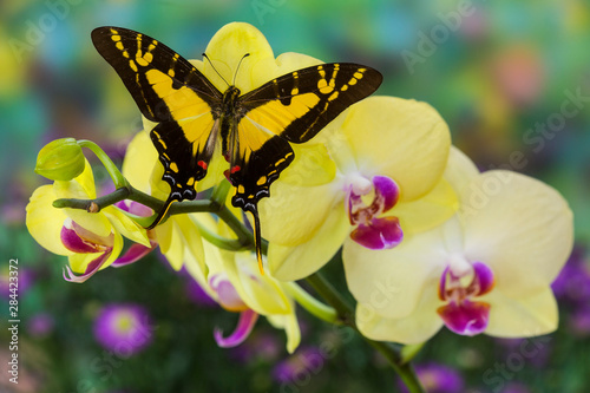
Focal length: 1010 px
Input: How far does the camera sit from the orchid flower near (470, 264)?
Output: 12 inches.
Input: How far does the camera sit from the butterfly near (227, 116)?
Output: 10 inches.
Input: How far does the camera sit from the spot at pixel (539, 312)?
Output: 12 inches.
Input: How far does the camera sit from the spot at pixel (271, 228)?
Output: 11 inches.
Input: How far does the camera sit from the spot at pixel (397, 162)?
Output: 11 inches.
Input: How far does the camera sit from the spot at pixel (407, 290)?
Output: 12 inches.
